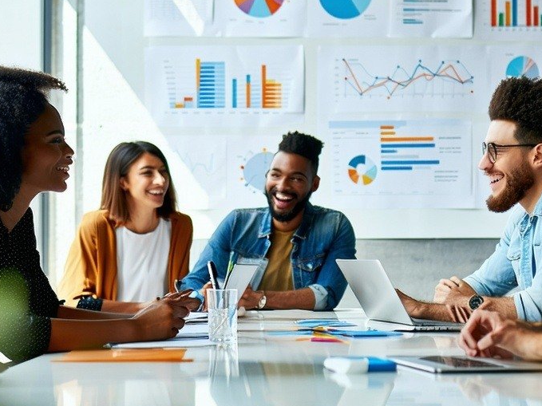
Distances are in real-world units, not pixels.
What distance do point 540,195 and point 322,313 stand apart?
88 centimetres

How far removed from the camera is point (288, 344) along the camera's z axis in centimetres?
228

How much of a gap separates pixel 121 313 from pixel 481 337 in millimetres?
1539

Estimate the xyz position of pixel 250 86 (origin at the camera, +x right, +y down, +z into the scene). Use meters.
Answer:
(-0.11, -0.64, 5.20)

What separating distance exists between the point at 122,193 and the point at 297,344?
7.37 feet

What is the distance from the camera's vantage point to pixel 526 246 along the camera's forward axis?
3.08 metres

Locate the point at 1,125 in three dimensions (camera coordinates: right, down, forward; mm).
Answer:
(-647, -186, 2293)

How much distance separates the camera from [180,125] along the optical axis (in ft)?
17.1

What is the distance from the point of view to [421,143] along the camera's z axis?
5189 mm

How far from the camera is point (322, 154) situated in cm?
520

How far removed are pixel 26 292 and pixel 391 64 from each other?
3.24 metres

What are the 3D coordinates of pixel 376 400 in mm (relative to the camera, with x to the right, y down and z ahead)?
(161, 302, 1455)

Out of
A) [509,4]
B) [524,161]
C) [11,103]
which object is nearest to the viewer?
[11,103]

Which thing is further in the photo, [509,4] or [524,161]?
[509,4]

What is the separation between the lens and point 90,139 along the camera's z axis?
5226 mm

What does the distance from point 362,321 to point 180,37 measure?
2.69 meters

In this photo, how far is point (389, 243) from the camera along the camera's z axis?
5.23 metres

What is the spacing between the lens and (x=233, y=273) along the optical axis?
8.79ft

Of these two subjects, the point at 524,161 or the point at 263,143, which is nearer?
the point at 524,161

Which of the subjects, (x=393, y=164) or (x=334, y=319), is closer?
(x=334, y=319)

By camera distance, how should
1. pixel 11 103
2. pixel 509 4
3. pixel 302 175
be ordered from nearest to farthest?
pixel 11 103 < pixel 302 175 < pixel 509 4

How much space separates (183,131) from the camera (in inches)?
205

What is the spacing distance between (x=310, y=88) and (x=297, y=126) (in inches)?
8.6
